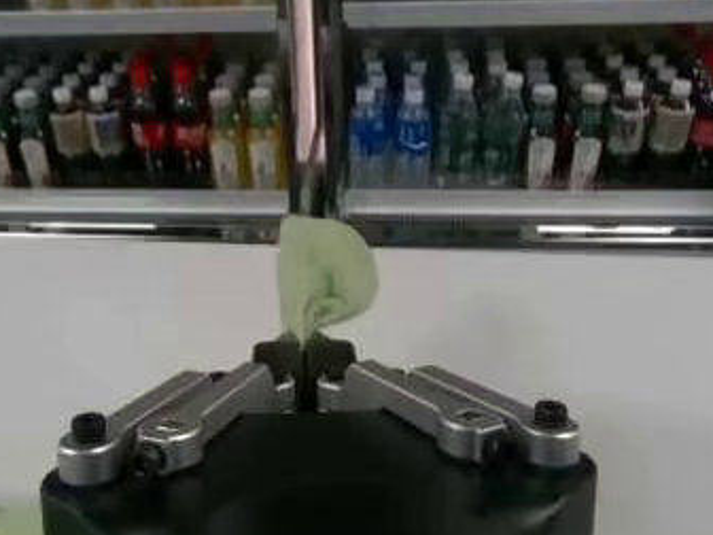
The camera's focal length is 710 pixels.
Estimate how far from the lens pixel (1, 158) is. Roughly is fine.
Answer: 1.3 m
Given 0.8 m, is pixel (189, 94) nearer the camera than that?
Answer: no
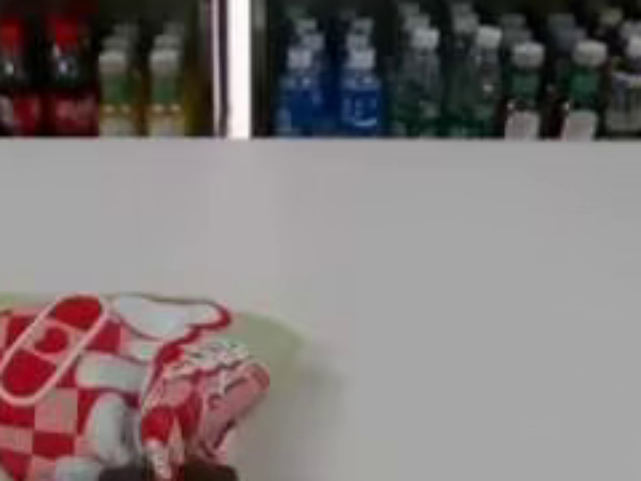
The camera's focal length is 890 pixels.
Estimate how far from the lens pixel (490, 12) is. Roughly is fine.
Answer: 1.4 m
Given 0.8 m, is pixel (498, 305) nearer the camera than that?
Answer: yes
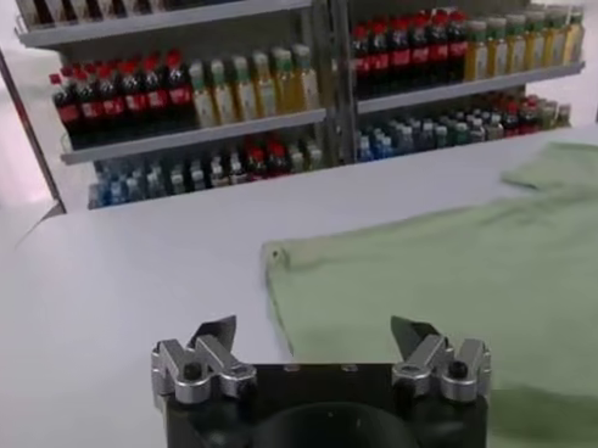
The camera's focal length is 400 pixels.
Estimate how far from the lens pixel (135, 231) is. Roughly is fine.
Answer: 0.5 m
Given 3 m, is pixel (306, 151) nearer the camera than that?
Answer: yes
